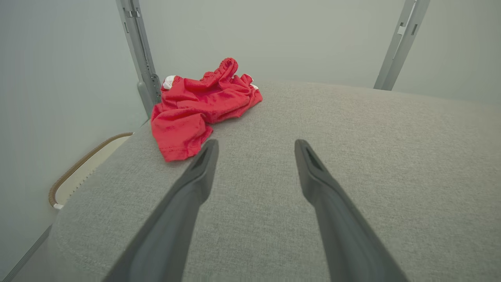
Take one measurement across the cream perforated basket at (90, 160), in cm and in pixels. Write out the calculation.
Actual size ≈ 26.5 cm
Opposite edges: (50, 203), (115, 135)
Size in pixels = √((115 - 50)² + (203 - 135)²) = 94 px
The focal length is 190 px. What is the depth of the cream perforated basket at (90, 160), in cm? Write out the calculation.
Distance from the camera = focal length × actual size / size in pixels = 190 × 26.5 / 94 = 53.6 cm
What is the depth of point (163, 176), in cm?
24.0
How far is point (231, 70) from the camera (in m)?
0.39
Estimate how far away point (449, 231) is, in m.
0.18
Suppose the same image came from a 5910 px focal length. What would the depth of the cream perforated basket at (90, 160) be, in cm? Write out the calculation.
Distance from the camera = focal length × actual size / size in pixels = 5910 × 26.5 / 94 = 1666.1 cm
